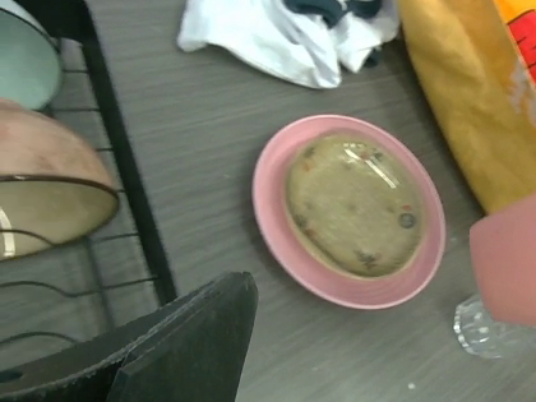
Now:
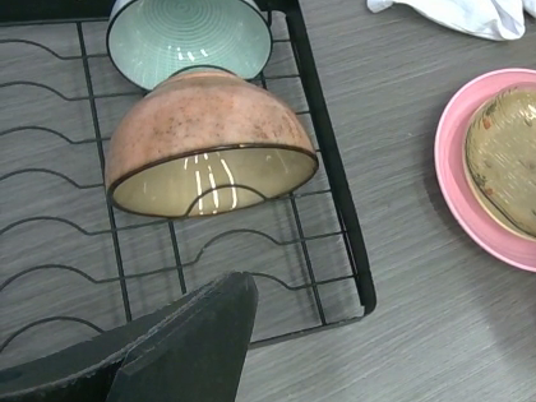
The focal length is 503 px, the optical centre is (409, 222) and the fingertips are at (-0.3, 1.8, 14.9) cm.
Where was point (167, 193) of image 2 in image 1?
out of view
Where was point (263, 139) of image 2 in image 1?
[49, 171]
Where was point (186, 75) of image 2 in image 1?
out of view
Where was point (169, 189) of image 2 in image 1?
out of view
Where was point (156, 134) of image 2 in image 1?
out of view
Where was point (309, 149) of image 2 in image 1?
[110, 187]
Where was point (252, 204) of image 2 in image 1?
[34, 252]
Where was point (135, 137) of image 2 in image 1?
out of view
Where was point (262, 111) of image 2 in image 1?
[48, 141]
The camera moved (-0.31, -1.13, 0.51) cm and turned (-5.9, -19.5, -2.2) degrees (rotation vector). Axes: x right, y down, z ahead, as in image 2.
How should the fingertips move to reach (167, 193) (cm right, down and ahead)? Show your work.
In image 1: out of view, so can't triangulate
Depth ≈ 34.1 cm
Right of the camera = (x - centre x) · depth / focal length = (167 - 409) · 34.1 / 503 = -16.4 cm
Down from the camera = (y - centre y) · depth / focal length = (193 - 222) · 34.1 / 503 = -2.0 cm
From the fingertips = (right, down, depth) - fingertips = (-16.4, -2.0, 34.1) - (-0.3, 1.8, 14.9) = (-16.1, -3.8, 19.2) cm
Would closing now pinch that exact spot? no
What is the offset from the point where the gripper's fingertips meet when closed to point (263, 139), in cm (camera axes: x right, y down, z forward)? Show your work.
In image 1: (49, 171)
Lens distortion: small
With the camera's turn undone = (49, 171) rotated by (5.9, 19.5, 2.2) degrees = (263, 121)
Disparity in y = 121 - 139 = -18 px
Pixels from centre = 121 - 222 = -101 px
Depth = (focal length · move down - pixels from centre · move ahead) / disparity = (503 · (-1.13) - (-101) · 0.51) / (-18) = (-568.39 - (-51.51)) / (-18) = -516.88 / (-18) = 28.7 cm
Right of the camera = (x - centre x) · depth / focal length = (263 - 409) · 28.7 / 503 = -8.3 cm
Down from the camera = (y - centre y) · depth / focal length = (139 - 222) · 28.7 / 503 = -4.7 cm
From the fingertips = (right, down, depth) - fingertips = (-8.3, -4.7, 28.7) - (-0.3, 1.8, 14.9) = (-8.0, -6.5, 13.8) cm
Would closing now pinch that exact spot? no
